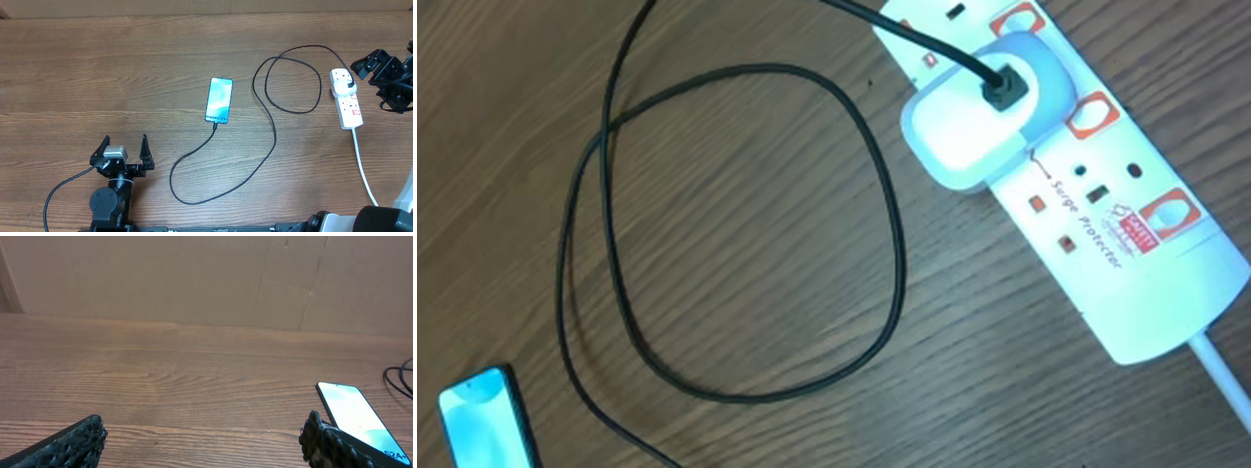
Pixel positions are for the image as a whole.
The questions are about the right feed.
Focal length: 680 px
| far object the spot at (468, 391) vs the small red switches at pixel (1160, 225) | spot at (468, 391) |
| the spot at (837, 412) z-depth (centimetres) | 37.4 |
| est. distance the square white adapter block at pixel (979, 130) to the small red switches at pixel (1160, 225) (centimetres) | 8.8 |
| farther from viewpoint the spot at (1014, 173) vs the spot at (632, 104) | spot at (632, 104) |
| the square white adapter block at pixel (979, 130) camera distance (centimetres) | 30.2 |
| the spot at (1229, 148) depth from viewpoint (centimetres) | 32.5 |
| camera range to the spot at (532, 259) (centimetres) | 45.0 |
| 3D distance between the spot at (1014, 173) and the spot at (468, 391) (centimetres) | 39.6 |
